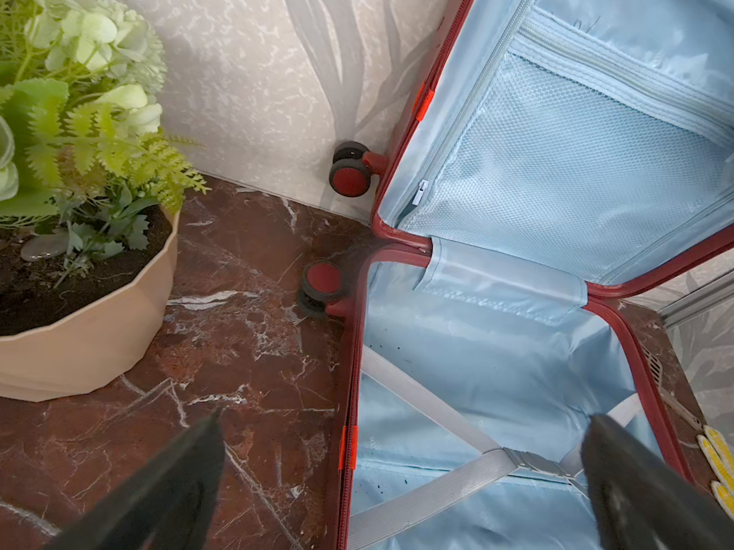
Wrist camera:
Determine whether the plant pot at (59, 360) or the suitcase wheel at (349, 150) is closer to the gripper's fingertip.
The plant pot sits closer.
